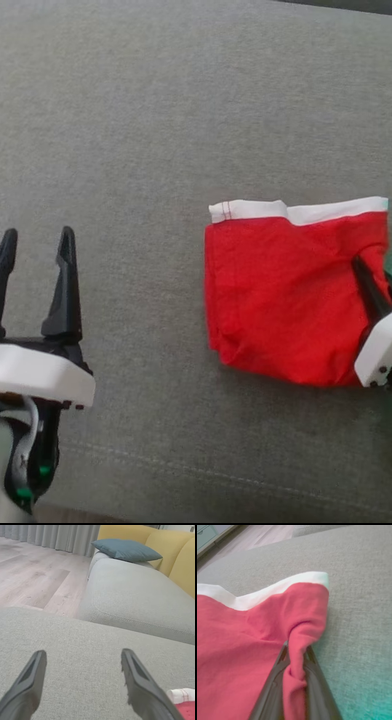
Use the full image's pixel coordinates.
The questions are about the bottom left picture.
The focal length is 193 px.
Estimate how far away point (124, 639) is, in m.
0.414
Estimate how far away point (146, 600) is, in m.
0.720
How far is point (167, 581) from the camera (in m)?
1.151
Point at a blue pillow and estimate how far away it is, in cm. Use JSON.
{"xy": [126, 550], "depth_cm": 157.3}
